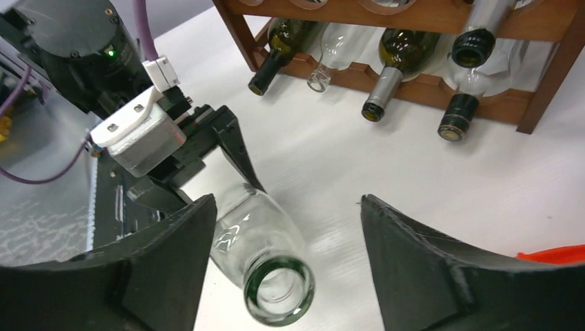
[request] Which one's nearer to the gripper jaws — the wine rack near (549, 20) or the dark green bottle near (293, 34)? Answer in JSON.
[reply] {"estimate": "wine rack"}
[request] Is the wine bottle near (474, 44) positioned less than 30 cm from the arm's fingertips? Answer in JSON.
[reply] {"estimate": true}
